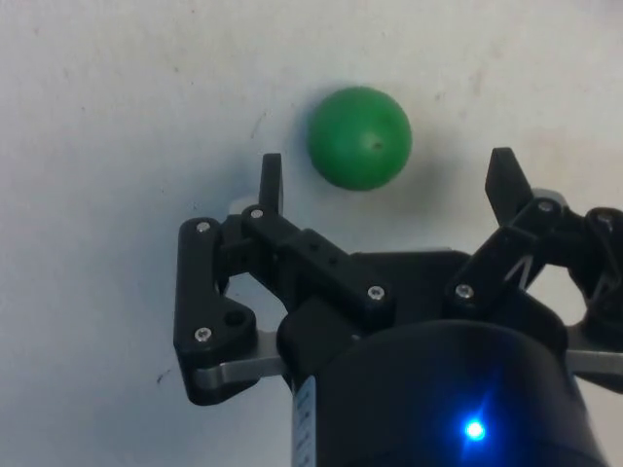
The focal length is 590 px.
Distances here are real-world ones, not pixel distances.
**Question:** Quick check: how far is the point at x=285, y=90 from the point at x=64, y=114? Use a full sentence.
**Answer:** Measured in 3D, the distance from the point at x=285, y=90 to the point at x=64, y=114 is 3.8 in.

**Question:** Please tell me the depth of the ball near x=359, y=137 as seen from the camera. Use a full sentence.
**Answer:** From the lens, the ball near x=359, y=137 is about 9.0 in away.

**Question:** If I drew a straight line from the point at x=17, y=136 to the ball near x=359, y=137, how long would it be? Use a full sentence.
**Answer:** A straight line from the point at x=17, y=136 to the ball near x=359, y=137 would be 6.0 in long.

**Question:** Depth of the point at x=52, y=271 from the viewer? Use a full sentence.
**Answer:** The point at x=52, y=271 sits 12.1 in from the camera.

